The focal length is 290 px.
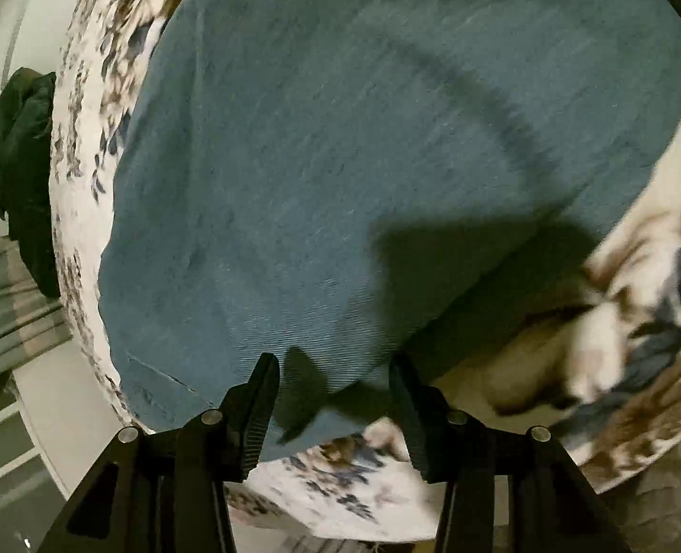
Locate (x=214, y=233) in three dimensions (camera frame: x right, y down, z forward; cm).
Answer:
(-6.1, -2.1, 13.2)

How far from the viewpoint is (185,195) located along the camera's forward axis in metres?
0.135

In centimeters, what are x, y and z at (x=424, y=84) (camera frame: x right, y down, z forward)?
(2.5, -5.6, 6.9)

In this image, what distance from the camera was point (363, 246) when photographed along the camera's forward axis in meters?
0.096

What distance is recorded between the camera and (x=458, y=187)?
0.078 m

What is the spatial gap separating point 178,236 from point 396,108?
0.129 metres

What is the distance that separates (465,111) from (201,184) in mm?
119

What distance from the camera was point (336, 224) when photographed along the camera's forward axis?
0.097 m

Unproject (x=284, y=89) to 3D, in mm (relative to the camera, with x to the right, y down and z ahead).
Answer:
(-20, -70, 91)

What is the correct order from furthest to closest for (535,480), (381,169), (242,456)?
1. (381,169)
2. (242,456)
3. (535,480)

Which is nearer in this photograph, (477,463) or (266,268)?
(477,463)

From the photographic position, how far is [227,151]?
0.113 m

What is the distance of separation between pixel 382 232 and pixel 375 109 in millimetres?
40

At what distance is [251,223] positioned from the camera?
0.118m

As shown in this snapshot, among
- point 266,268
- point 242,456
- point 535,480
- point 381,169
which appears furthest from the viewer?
point 266,268

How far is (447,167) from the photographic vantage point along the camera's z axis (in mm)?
76

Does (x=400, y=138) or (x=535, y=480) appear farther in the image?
(x=400, y=138)

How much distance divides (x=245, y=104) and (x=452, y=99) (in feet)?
0.265

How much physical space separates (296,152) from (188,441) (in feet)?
0.321

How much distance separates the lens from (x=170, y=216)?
5.57 inches

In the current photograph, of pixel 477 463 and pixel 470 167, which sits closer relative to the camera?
pixel 477 463

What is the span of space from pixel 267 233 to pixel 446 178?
0.235 feet

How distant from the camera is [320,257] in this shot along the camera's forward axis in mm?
105
